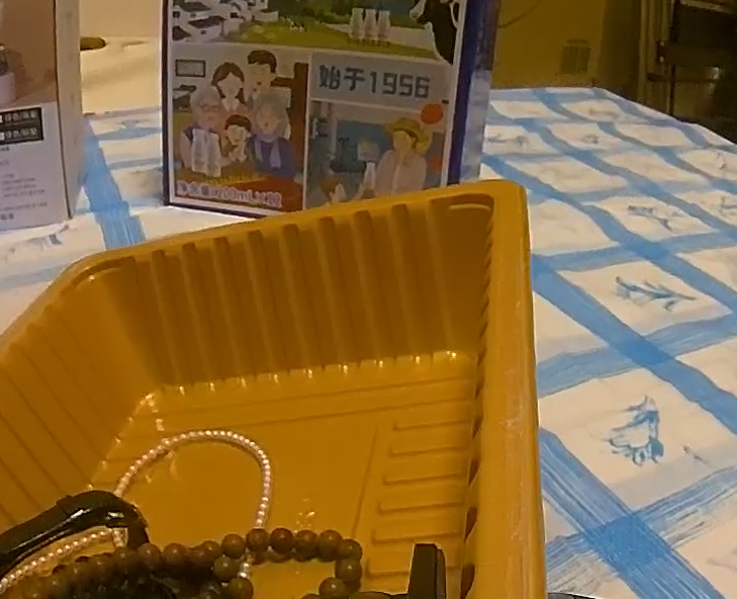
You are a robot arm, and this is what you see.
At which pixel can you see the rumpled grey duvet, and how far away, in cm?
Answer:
Rumpled grey duvet not visible.
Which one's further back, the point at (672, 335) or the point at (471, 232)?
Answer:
The point at (672, 335).
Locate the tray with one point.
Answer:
(295, 312)
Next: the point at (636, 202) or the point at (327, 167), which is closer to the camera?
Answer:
The point at (327, 167).
